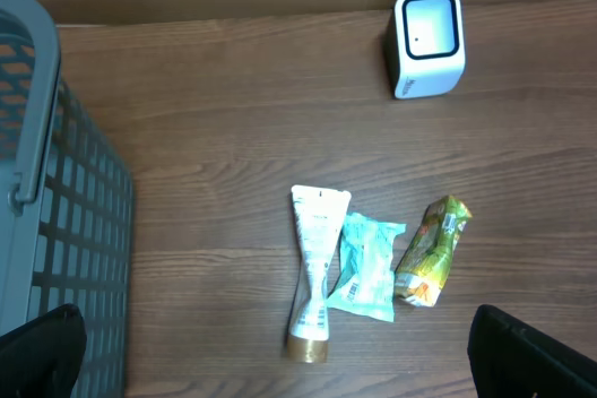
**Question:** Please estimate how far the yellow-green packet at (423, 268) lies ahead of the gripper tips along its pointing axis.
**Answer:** ~27.3 centimeters

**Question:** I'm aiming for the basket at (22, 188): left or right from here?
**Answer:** Left

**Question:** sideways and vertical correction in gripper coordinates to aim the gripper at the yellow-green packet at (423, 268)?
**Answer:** Right: 17.7 centimeters, down: 19.0 centimeters

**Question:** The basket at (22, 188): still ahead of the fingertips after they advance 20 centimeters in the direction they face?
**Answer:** No

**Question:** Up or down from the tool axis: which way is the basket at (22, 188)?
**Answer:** Down

